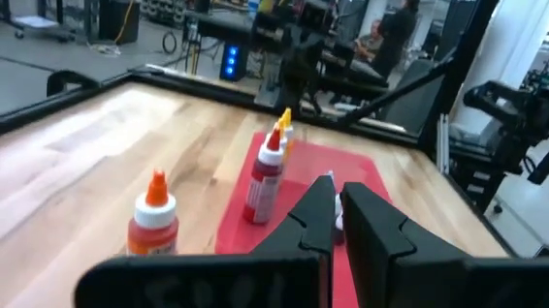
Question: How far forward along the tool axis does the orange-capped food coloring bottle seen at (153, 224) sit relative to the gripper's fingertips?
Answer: Approx. 9.4 cm.

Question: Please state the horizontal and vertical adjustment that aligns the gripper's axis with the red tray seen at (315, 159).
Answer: 0.7 cm to the left, 15.1 cm down.

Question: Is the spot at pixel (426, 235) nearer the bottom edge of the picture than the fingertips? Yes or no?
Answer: Yes.

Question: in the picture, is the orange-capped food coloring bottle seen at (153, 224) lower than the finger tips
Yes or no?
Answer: Yes.

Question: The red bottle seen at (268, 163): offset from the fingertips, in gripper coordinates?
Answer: 6.3 cm to the left, 9.7 cm down, 23.3 cm forward.

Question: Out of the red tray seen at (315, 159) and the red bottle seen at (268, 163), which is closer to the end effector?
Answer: The red bottle.

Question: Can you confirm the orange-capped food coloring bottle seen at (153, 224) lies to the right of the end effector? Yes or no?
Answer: No.

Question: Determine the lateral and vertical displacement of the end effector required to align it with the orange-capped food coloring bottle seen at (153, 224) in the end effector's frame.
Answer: 12.6 cm to the left, 8.2 cm down.

